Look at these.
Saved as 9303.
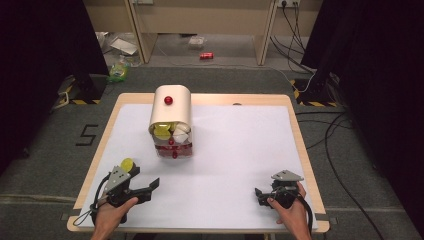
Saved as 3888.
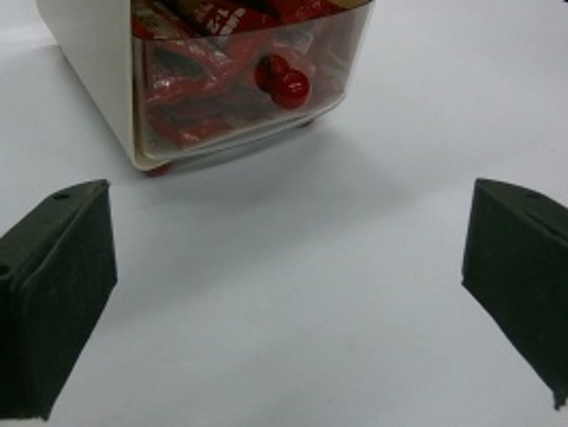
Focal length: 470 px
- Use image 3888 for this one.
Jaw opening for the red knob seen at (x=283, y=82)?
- roughly 14 millimetres
